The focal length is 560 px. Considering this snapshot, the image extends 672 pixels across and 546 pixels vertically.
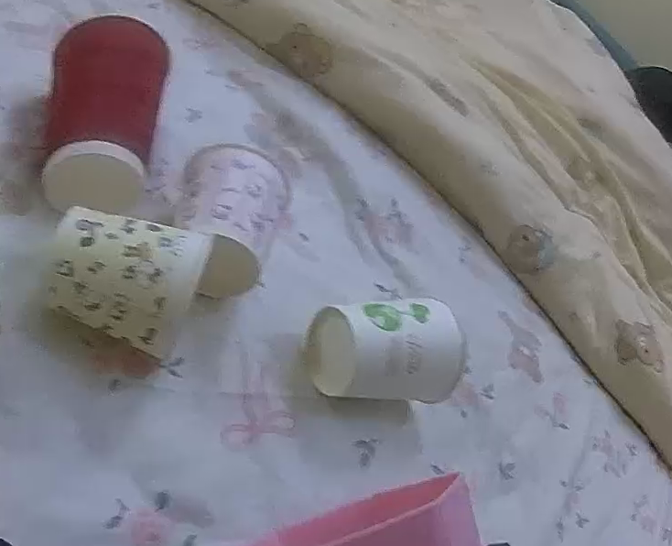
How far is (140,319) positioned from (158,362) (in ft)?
0.157

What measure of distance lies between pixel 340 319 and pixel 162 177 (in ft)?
0.543

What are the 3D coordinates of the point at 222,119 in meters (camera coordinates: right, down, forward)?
(-0.092, -0.134, 0.466)

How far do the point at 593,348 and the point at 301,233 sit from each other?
0.317 m

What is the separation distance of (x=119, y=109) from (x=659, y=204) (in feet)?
2.413

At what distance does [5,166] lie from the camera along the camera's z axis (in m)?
0.305

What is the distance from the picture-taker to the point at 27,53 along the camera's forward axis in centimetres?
37.5

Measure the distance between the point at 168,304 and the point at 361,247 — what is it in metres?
0.231

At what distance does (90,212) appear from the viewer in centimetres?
25.6

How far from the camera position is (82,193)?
0.297m

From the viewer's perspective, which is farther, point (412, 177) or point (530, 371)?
point (412, 177)

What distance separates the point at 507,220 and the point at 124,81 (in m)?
0.363

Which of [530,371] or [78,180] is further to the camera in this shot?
[530,371]

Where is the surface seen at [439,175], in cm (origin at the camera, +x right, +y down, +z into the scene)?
(10.3, -9.8, 54.5)

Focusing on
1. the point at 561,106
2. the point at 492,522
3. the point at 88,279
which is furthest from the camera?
the point at 561,106

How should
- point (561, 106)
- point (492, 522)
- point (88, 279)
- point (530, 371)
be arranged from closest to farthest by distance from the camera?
point (88, 279)
point (492, 522)
point (530, 371)
point (561, 106)

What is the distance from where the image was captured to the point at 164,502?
0.799ft

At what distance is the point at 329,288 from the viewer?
1.333 ft

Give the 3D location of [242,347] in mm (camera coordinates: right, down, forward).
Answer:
(-55, 43, 326)

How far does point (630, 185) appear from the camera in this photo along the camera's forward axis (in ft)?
2.394

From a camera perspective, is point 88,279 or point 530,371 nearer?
point 88,279

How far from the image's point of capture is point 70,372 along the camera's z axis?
0.253 m

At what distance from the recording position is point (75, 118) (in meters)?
0.296
